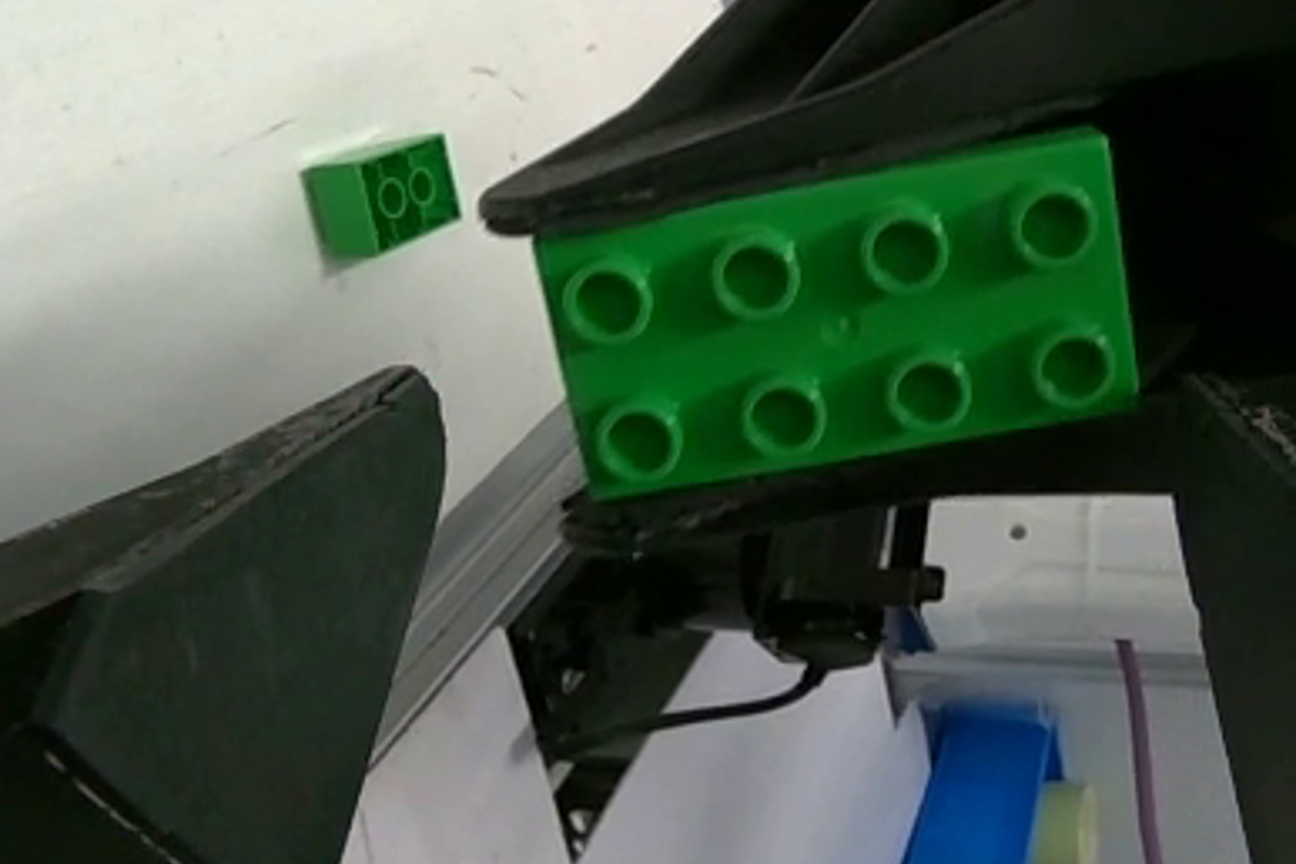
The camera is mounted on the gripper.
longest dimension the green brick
I'd put the green brick at 61mm.

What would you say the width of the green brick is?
Around 31mm across.

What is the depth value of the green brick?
The depth is 143mm.

